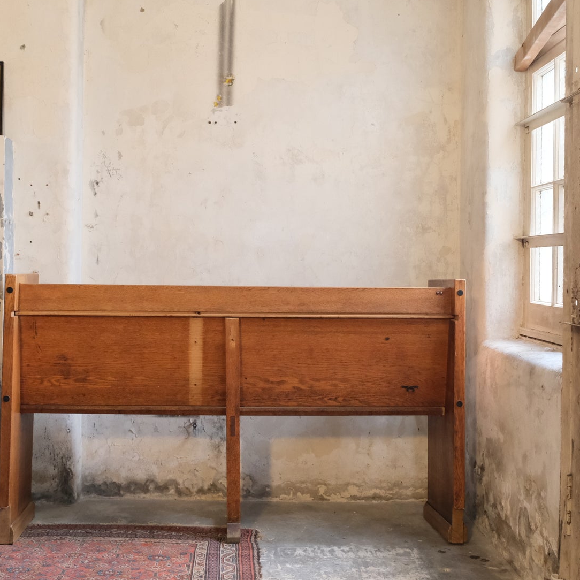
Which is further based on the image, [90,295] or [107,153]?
[107,153]

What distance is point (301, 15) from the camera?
3.73 m

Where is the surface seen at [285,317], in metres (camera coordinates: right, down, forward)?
(-0.02, 0.12, 3.10)

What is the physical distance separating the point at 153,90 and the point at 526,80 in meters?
1.95

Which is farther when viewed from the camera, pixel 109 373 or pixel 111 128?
pixel 111 128

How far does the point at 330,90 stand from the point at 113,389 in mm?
1973

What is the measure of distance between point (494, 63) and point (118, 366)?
234cm

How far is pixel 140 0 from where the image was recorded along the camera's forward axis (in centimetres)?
370

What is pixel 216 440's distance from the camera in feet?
12.3

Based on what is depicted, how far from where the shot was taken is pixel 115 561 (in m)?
2.86

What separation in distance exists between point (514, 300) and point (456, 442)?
2.52ft

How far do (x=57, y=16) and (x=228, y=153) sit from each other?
1163 mm

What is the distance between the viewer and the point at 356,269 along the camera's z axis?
3.79m

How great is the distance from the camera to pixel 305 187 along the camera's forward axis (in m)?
3.76

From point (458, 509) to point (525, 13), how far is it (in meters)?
2.39

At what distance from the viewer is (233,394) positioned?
3094mm

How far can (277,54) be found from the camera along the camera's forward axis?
3.73 meters

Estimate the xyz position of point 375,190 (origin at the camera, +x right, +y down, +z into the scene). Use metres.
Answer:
(0.47, -0.55, 3.78)

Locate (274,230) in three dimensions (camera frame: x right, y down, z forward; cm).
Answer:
(-9, -33, 376)

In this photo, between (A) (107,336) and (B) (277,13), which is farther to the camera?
(B) (277,13)

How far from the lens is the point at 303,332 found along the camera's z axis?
3133mm
